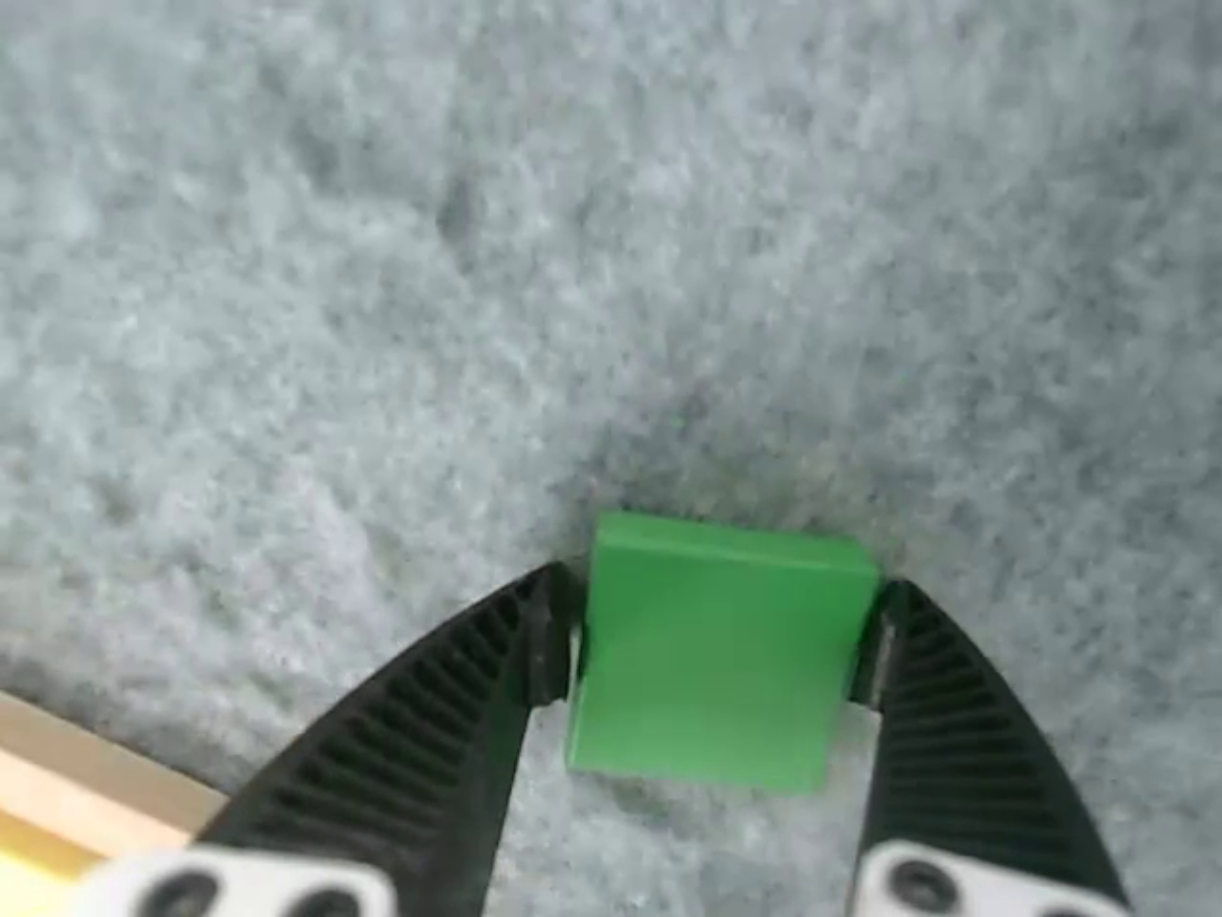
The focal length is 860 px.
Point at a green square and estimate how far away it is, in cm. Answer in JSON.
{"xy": [722, 631], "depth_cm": 11.2}
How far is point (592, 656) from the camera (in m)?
0.112
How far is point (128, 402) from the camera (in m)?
0.110
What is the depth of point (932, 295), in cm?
10.6
